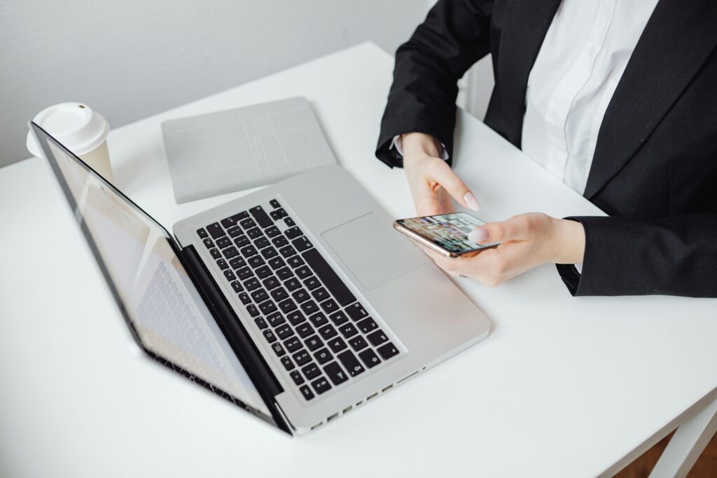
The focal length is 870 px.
[request] dist the coffee cup near [77, 134] to the gray notebook cover near [242, 148]?
[reply] Approx. 7.0in.
[request] I want to know how far the coffee cup is from the camera.
[reply] Approx. 31.9in.
[request] the depth at the smartphone?
[reply] Approx. 28.3in.
[request] distance from camera to the laptop near [274, 291]?
[reply] Approx. 29.9in.
